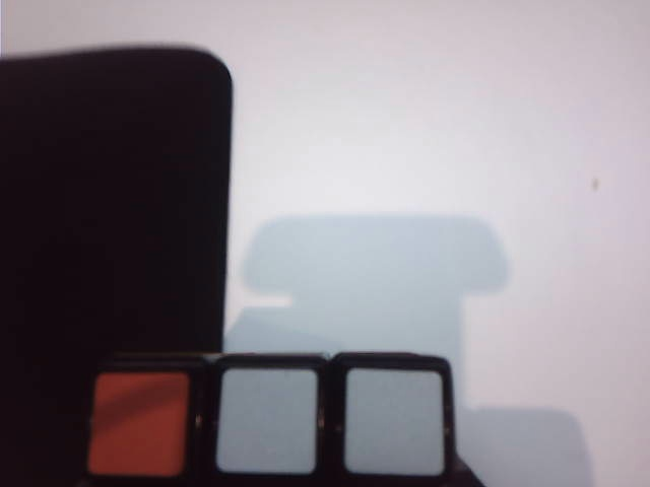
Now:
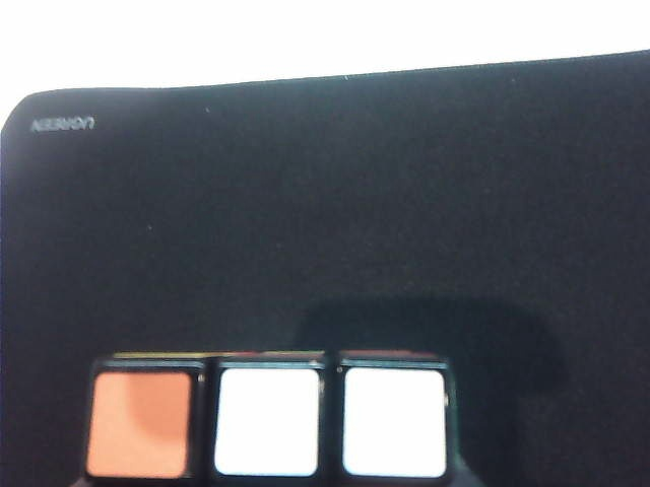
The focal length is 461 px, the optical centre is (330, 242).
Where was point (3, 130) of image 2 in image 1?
out of view
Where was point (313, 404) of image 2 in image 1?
moved
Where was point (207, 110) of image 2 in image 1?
out of view
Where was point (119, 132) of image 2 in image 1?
out of view
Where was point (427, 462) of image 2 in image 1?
moved
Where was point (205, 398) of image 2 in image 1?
on the gripper
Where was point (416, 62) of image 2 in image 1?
out of view
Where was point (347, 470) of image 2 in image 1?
moved
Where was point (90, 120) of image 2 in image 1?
out of view
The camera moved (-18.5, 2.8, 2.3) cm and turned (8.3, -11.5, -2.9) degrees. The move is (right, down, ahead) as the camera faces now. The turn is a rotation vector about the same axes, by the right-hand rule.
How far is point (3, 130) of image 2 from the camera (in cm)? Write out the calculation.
In image 1: out of view, so can't triangulate
Depth ~ 24.1 cm
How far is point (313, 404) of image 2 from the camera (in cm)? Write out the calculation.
In image 1: it moved, so can't triangulate
Depth ~ 8.8 cm
